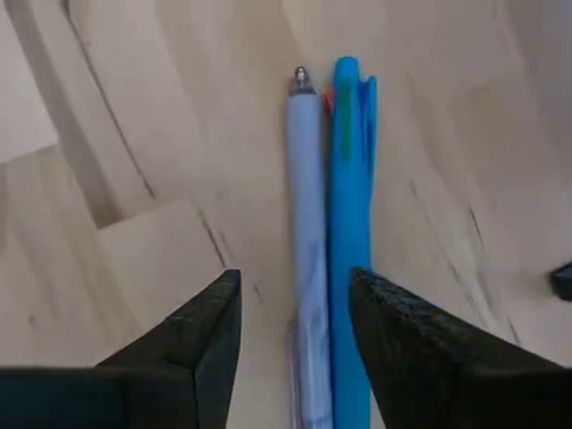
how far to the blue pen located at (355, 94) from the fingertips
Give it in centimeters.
7
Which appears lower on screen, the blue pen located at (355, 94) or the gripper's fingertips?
the gripper's fingertips
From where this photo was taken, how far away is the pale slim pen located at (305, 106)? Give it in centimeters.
13
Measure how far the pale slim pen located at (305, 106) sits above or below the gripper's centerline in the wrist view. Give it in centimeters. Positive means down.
-4
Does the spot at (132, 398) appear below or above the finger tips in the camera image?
below
